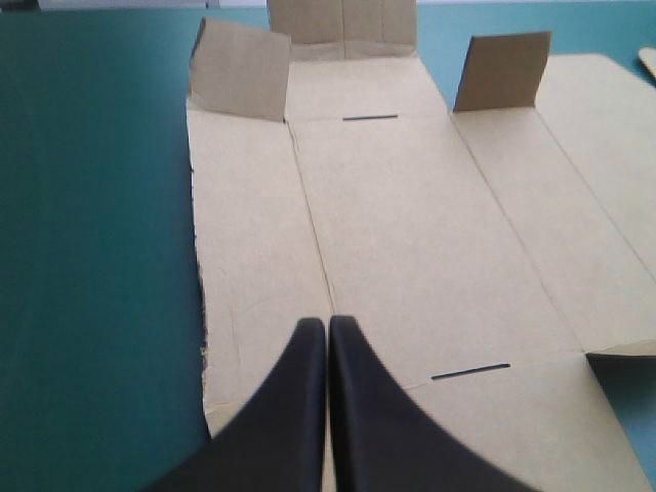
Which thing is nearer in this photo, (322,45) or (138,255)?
(138,255)

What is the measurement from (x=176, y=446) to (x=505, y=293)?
260 mm

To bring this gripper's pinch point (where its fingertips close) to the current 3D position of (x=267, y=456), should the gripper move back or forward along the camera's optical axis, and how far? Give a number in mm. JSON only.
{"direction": "back", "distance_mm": 55}

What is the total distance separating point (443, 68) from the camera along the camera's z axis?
0.585m

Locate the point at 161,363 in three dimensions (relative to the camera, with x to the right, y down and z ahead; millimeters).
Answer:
(-106, 93, 333)

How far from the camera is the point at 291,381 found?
0.087 metres

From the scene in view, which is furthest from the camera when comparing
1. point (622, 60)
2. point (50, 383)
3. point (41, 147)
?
point (622, 60)

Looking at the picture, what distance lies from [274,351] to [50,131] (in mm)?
288

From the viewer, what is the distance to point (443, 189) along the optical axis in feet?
1.514

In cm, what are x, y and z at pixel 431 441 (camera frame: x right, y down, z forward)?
(1.4, 3.0, 6.9)

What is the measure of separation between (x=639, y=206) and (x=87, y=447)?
19.24 inches

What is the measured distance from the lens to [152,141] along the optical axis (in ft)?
1.502

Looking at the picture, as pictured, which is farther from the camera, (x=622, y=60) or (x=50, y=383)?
(x=622, y=60)

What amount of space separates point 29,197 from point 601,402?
1.480 feet

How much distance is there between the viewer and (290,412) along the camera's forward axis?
3.05 inches

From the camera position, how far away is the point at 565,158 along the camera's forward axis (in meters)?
0.508

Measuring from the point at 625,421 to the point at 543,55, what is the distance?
34.9 cm

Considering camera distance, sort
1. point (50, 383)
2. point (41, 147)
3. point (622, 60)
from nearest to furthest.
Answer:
point (50, 383) < point (41, 147) < point (622, 60)

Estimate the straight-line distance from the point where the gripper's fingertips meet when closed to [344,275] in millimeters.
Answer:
272

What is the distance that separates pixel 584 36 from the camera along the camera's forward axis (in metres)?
0.668

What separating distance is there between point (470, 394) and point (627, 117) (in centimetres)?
39.6

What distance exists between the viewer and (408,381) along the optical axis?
0.345 m

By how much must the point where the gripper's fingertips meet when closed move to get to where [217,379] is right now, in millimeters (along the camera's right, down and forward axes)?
(-70, 71, 209)

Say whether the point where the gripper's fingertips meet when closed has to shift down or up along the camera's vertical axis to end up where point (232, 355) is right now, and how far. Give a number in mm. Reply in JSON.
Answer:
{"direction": "down", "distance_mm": 59}

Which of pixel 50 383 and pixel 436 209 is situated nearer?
pixel 50 383

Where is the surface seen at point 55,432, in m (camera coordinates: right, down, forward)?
(-0.158, 0.125, 0.302)

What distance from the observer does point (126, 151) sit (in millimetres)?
448
